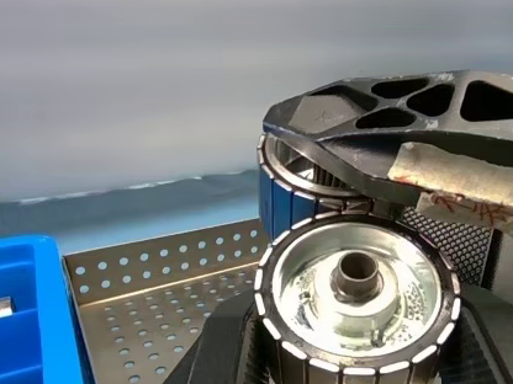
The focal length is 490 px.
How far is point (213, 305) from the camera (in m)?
0.364
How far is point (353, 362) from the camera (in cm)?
7.7
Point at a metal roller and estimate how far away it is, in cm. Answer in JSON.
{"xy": [358, 303], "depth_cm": 8.4}
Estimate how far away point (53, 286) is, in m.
0.257
